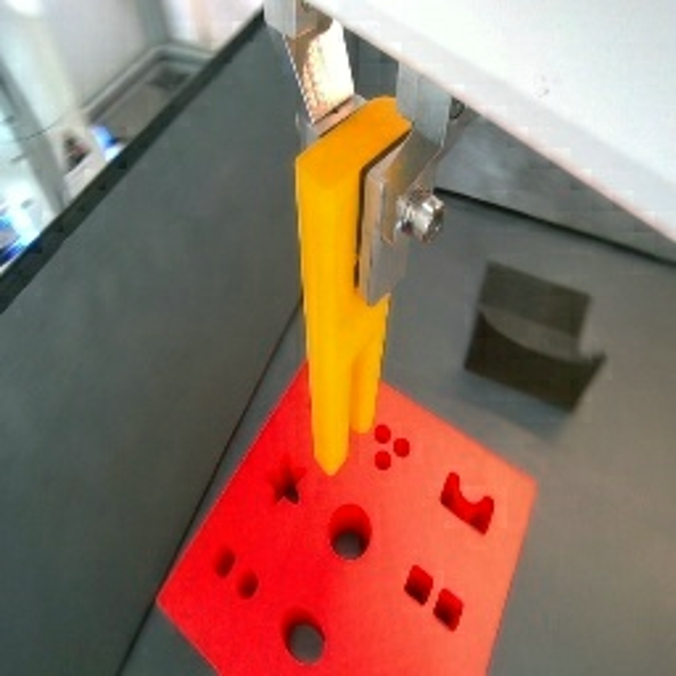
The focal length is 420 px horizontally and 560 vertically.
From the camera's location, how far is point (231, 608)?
0.319 m

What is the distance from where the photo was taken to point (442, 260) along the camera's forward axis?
0.557 m

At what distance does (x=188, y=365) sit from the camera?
0.415 metres

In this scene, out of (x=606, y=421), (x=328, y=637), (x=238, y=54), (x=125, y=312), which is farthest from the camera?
(x=238, y=54)

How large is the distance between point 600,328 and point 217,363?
44.9 centimetres

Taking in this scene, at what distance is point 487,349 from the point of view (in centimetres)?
44.1

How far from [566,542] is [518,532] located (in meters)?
0.080

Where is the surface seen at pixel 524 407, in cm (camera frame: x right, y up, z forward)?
(21.1, -5.5, 44.8)

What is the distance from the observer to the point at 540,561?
14.69 inches

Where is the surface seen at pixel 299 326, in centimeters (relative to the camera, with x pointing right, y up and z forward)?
(-3.8, 1.4, 51.2)

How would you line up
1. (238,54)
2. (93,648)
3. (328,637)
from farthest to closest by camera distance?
1. (238,54)
2. (93,648)
3. (328,637)

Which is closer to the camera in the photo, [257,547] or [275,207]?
[257,547]

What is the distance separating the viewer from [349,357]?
0.179 m

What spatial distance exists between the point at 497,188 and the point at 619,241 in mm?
166

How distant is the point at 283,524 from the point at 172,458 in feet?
0.406

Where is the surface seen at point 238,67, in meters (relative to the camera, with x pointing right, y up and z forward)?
(-0.111, 0.250, 0.501)

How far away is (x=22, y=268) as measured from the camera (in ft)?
1.126

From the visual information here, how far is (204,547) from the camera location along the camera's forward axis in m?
0.341

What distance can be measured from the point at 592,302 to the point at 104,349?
551mm

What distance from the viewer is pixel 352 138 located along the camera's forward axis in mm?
124

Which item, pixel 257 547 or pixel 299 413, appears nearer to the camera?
pixel 257 547

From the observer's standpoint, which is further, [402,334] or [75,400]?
[402,334]

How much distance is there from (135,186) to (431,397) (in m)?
0.347
